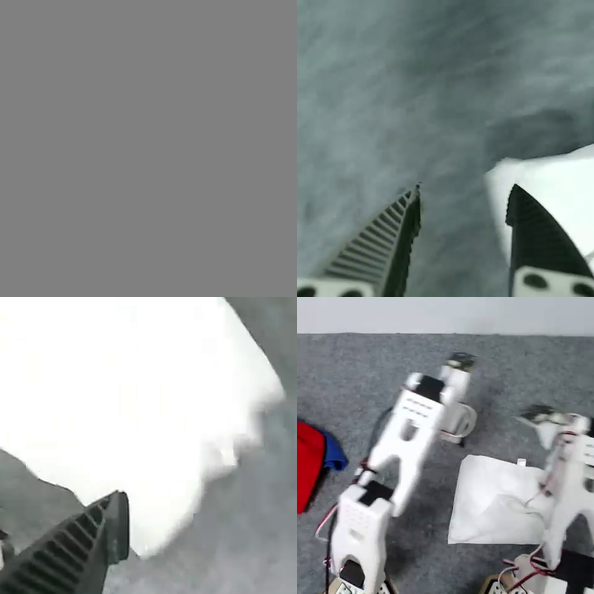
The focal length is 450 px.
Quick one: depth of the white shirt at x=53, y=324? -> approximately 18.6 centimeters
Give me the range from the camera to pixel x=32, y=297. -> approximately 18.2 centimeters
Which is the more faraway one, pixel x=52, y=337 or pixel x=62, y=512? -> pixel x=62, y=512
